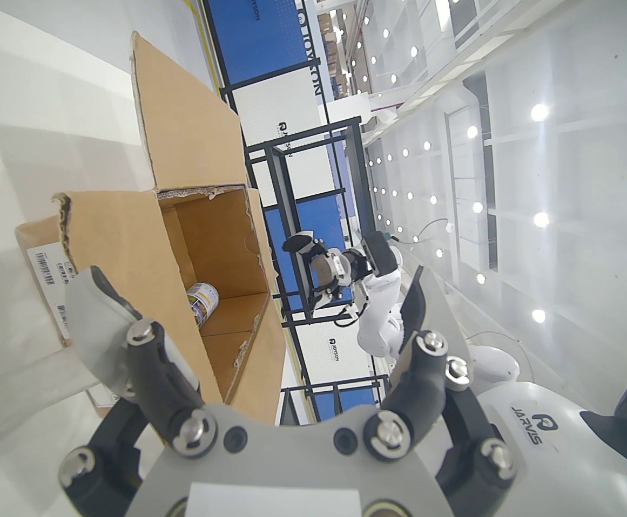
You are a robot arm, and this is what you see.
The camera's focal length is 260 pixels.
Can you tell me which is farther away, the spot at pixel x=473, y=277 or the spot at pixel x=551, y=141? spot at pixel x=473, y=277
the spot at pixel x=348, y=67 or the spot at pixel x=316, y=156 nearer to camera spot at pixel x=316, y=156
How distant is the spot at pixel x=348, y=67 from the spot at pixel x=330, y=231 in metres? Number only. 4.49
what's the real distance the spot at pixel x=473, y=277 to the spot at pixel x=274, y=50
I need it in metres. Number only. 5.11
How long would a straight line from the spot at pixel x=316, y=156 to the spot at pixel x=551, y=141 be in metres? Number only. 3.36
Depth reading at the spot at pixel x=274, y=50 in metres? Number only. 2.71
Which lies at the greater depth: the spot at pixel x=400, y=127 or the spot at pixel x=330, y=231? spot at pixel x=400, y=127
